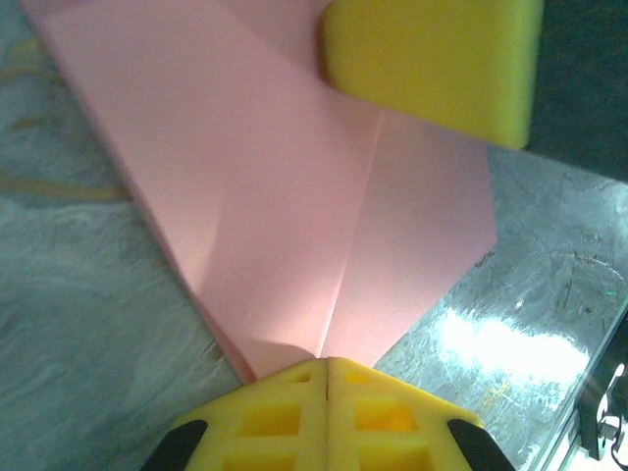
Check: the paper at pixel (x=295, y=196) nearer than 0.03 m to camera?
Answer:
no
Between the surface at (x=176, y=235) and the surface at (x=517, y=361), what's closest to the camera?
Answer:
surface at (x=176, y=235)
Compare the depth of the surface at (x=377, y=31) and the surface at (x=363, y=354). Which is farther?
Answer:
surface at (x=363, y=354)
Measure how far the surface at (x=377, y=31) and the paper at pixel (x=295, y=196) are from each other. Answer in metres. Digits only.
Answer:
0.034
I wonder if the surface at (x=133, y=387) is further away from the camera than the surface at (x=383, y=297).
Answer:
no
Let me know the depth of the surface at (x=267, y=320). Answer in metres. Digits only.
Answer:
0.082
